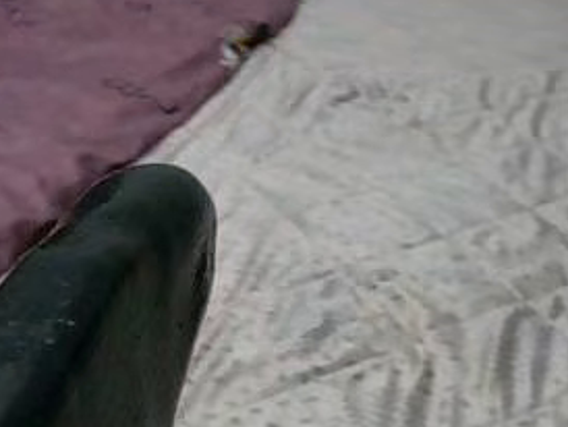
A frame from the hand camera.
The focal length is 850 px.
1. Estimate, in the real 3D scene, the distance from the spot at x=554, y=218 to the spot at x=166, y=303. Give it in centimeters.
Approx. 66 cm.
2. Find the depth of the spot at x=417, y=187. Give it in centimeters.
Approx. 75 cm.
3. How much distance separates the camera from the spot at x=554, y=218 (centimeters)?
Approx. 70 cm.
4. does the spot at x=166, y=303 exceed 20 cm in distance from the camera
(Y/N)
N.
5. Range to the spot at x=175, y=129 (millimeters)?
Approx. 869 mm.
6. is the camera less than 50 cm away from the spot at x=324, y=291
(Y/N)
N.
